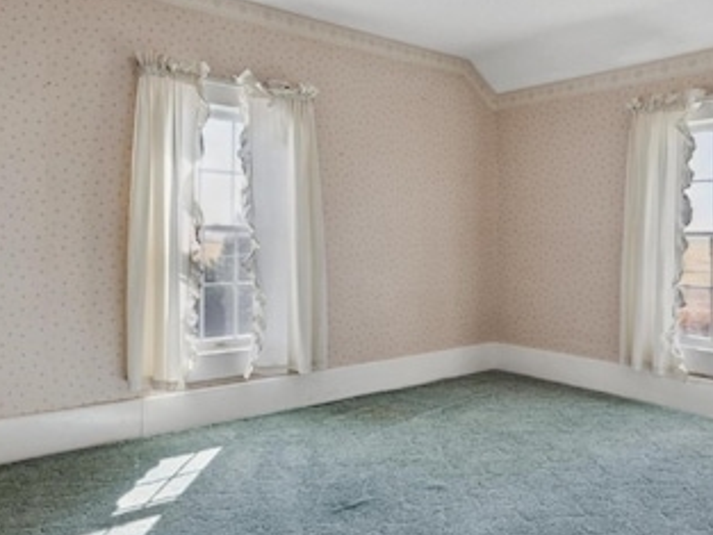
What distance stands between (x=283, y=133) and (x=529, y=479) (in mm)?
2422

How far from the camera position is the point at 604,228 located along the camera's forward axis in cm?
465

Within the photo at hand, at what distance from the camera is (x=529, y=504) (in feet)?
8.77

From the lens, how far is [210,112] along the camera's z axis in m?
3.68

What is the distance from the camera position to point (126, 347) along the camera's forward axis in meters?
3.34

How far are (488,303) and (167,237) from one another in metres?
2.95

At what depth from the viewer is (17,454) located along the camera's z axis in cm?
302

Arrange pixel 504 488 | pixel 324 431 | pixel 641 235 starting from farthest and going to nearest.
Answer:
pixel 641 235
pixel 324 431
pixel 504 488

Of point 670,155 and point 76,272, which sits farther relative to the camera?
point 670,155

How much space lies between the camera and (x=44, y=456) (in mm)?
3084

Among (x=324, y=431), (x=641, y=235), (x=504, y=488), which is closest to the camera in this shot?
(x=504, y=488)

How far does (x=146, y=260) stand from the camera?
3318mm

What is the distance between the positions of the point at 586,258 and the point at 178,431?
10.3ft

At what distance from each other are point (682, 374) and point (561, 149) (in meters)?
1.84

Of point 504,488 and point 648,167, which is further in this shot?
point 648,167

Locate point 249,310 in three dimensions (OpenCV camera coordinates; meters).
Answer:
(-0.68, 0.26, 3.91)

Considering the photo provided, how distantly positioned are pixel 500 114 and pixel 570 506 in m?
3.51

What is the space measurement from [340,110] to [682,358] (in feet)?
9.21

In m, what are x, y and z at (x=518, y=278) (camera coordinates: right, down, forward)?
(1.32, 0.08, 5.19)

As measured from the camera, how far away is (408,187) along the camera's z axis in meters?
4.73

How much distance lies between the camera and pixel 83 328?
127 inches

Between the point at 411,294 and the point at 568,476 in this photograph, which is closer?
the point at 568,476

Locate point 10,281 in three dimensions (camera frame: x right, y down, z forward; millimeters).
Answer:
(-1702, 60, 2994)
